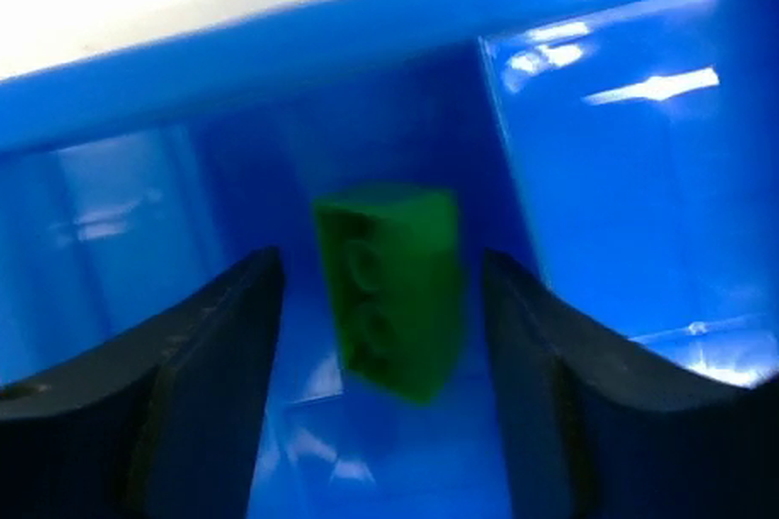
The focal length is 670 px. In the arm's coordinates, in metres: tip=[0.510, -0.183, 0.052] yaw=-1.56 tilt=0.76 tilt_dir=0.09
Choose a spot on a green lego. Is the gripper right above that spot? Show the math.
Green lego: pixel (390, 290)
Going straight down, the gripper lands at: (379, 262)
Error right in the picture ≈ 0.003 m
Error up in the picture ≈ -0.003 m
Picture right, in the arm's axes = (cos(yaw), sin(yaw)) = (cos(-1.56), sin(-1.56)) = (0.011, -1.000)
Picture up, in the arm's axes = (-sin(yaw), cos(yaw)) = (1.000, 0.011)
Move = error right × picture right + error up × picture up = 0.003 × (0.011, -1.000) + (-0.003) × (1.000, 0.011) = (-0.003, -0.003) m
Target = tip + move = (0.510, -0.183) + (-0.003, -0.003) = (0.507, -0.186) m
Length of the move = √((-0.003)² + (-0.003)²) = 0.004 m
Lined up (within 0.02 m)? 0.004 < 0.02, so yes
